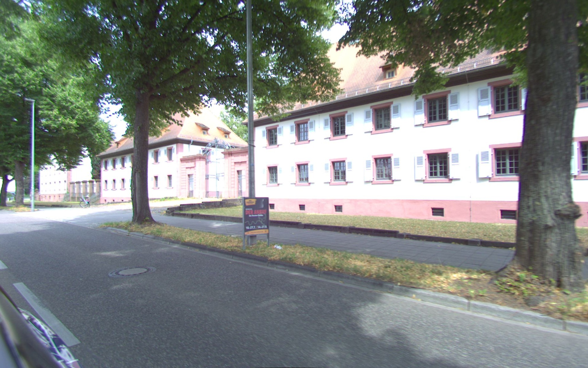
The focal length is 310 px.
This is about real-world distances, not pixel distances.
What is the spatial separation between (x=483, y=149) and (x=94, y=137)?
30.6 m

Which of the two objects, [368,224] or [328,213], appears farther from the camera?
[328,213]

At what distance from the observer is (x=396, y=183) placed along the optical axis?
17.8 meters

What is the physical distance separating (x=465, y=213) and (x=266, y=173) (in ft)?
47.0

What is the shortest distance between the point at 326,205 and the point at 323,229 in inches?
429

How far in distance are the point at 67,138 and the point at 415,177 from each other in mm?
30189

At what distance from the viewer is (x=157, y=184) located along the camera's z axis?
119ft

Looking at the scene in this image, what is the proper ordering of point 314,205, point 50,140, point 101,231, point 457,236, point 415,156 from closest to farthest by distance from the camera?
point 457,236, point 101,231, point 415,156, point 314,205, point 50,140

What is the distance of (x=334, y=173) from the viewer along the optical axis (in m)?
20.8

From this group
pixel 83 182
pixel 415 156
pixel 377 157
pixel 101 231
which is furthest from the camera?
pixel 83 182

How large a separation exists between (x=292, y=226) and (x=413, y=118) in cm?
1062

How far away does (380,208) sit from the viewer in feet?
59.9

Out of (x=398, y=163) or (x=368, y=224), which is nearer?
(x=368, y=224)

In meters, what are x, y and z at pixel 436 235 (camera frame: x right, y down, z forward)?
(3.84, 1.34, 7.99)

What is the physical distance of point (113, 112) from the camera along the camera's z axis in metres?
12.3

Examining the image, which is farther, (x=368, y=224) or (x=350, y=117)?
(x=350, y=117)

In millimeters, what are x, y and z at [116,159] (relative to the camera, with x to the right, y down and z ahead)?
(-25084, -3387, 44308)

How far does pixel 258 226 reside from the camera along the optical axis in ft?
36.0

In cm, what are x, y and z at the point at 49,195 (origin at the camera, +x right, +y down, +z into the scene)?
(-5329, 266, 6788)

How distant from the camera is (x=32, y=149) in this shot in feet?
89.9

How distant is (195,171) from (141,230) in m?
22.3

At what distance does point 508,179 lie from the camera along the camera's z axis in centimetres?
1436

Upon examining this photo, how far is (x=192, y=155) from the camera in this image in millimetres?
32339
